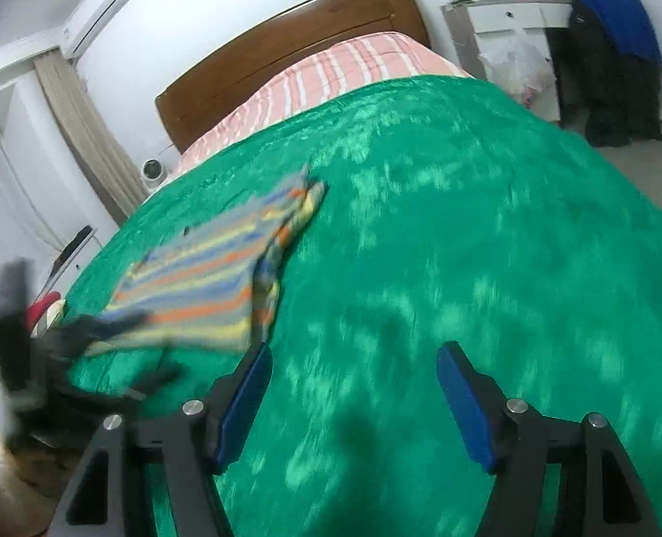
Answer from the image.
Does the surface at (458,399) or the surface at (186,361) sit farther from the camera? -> surface at (186,361)
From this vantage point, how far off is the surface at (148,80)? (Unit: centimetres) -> 154.1
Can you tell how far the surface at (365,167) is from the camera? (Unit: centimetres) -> 35.8
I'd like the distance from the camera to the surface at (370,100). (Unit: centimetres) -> 65.1
